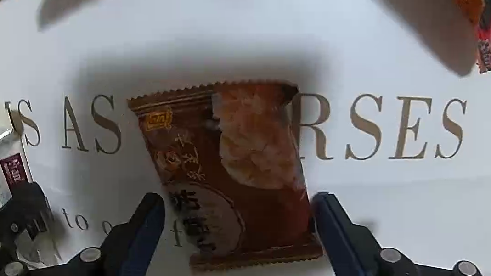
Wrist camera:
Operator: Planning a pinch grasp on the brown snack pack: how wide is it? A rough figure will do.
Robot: 59 millimeters
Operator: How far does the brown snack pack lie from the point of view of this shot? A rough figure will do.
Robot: 112 millimeters
